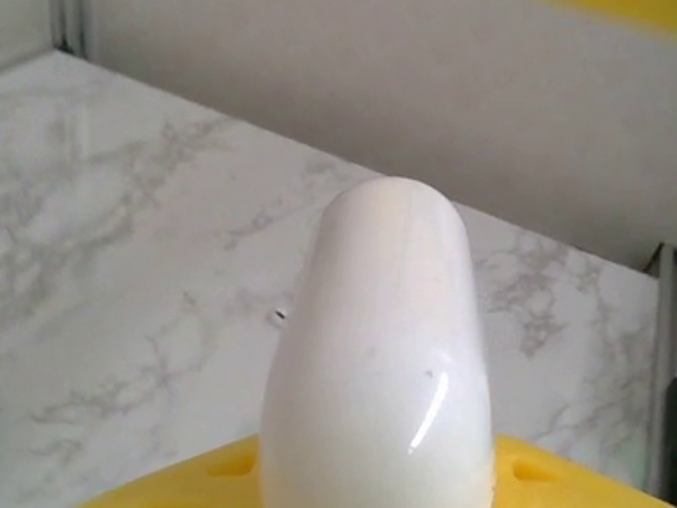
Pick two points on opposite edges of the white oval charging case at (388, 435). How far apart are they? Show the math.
True span ≈ 2.0 cm
Opposite edges: (261, 435), (492, 435)
Span in the image = 492 − 261 = 231 px
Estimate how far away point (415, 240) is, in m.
0.078
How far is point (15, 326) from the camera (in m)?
0.481
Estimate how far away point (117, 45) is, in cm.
87.2
